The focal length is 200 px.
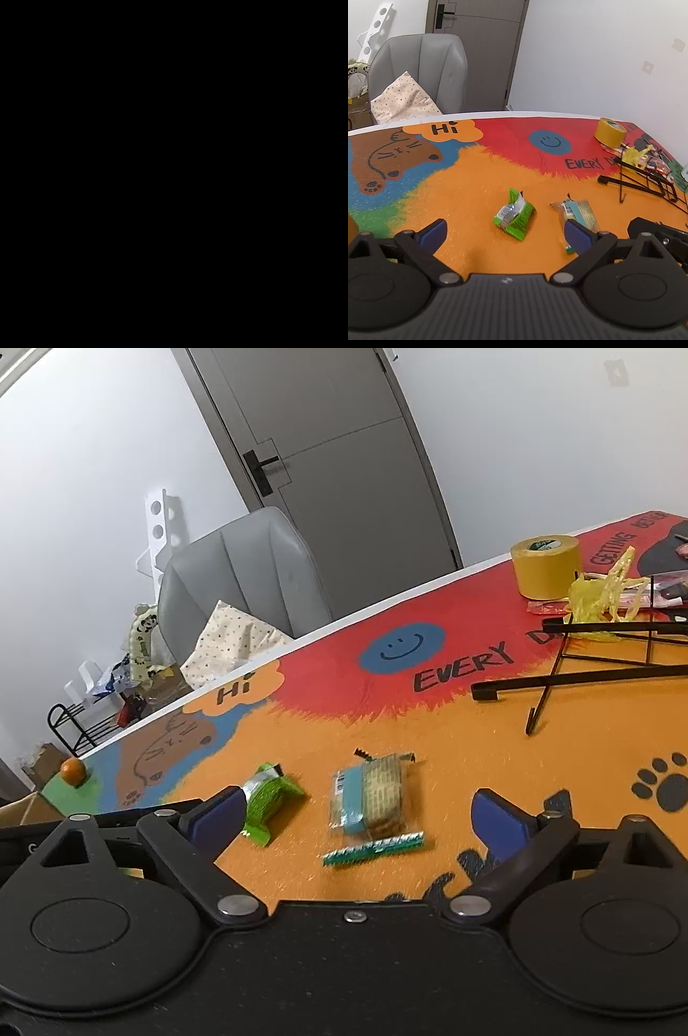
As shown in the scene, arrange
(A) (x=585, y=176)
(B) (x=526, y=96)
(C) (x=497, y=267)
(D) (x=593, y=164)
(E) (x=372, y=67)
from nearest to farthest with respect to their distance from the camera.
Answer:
(C) (x=497, y=267), (A) (x=585, y=176), (D) (x=593, y=164), (E) (x=372, y=67), (B) (x=526, y=96)

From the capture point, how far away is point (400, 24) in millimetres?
1046

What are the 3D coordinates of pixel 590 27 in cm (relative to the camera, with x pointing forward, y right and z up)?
(85.2, 43.1, 82.6)

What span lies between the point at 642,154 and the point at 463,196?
399 mm

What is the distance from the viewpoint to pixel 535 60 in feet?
4.668

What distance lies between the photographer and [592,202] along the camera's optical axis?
301 millimetres

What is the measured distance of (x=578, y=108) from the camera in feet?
3.610

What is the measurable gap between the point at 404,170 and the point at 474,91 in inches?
68.65

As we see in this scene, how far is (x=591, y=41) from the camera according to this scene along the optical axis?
2.895 feet

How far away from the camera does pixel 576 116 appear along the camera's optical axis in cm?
56.4

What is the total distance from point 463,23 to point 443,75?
0.989 meters

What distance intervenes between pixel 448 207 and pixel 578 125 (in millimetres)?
411

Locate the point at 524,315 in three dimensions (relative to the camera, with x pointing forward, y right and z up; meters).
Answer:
(0.042, 0.002, -0.040)

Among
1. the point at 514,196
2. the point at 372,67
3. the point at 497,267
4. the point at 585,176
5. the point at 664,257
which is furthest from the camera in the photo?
the point at 372,67

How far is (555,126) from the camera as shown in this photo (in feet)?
1.553

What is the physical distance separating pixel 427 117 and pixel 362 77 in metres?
1.291

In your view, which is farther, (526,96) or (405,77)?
(526,96)

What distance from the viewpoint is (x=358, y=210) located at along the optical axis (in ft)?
0.635

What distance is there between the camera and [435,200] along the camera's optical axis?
242mm

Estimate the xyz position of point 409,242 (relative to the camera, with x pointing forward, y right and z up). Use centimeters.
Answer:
(7.8, -5.1, -3.5)

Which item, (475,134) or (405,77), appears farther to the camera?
(405,77)

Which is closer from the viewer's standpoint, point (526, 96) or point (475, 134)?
point (475, 134)

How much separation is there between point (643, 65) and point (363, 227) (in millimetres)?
1042
